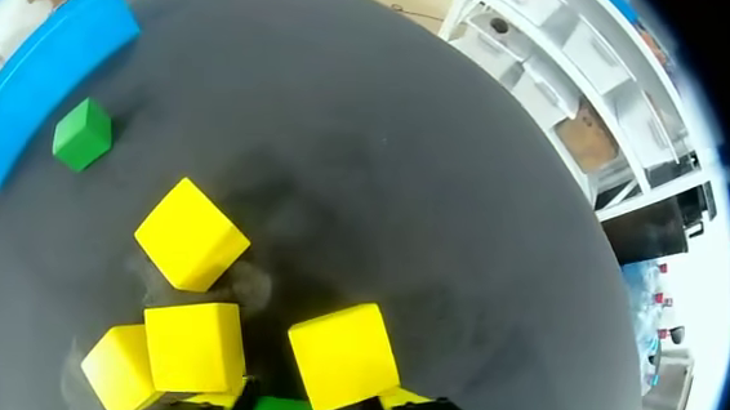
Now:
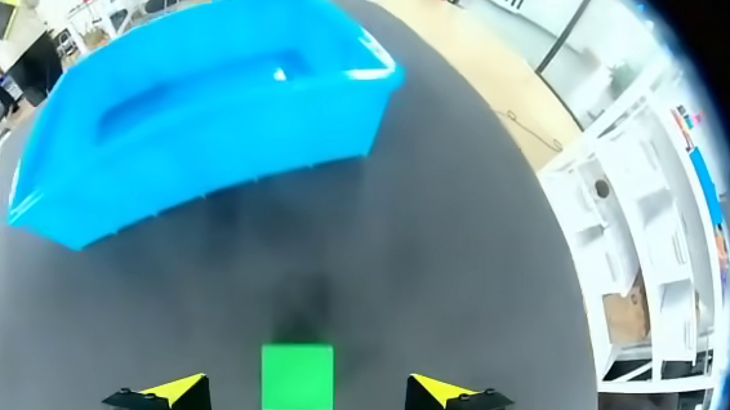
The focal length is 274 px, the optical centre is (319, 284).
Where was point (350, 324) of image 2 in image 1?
[122, 101]
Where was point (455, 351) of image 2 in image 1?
[205, 69]
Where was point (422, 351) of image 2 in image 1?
[174, 83]
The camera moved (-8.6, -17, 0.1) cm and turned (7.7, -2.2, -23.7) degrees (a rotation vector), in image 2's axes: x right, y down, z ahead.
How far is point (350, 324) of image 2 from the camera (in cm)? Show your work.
Same point in image 1: (122, 101)
Lens distortion: too large to triangulate
Estimated depth ~ 13.8 cm
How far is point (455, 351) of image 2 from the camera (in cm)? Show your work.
Same point in image 1: (205, 69)
Lens distortion: too large to triangulate
Estimated depth ~ 13.7 cm
